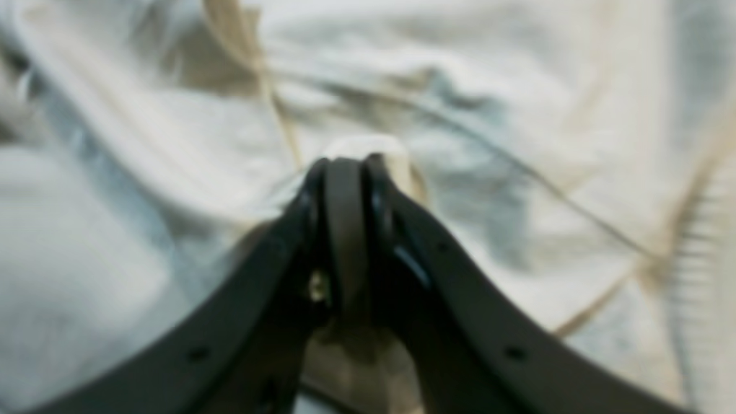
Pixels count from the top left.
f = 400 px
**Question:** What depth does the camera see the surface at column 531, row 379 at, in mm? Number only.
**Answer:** 53

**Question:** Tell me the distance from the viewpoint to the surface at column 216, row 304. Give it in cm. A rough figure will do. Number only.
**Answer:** 7

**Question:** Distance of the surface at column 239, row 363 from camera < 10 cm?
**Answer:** yes

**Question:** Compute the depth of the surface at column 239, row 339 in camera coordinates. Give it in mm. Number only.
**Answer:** 60

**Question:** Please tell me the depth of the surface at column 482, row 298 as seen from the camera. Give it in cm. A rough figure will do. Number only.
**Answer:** 7

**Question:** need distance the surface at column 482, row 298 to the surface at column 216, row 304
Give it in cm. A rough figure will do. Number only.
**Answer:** 5

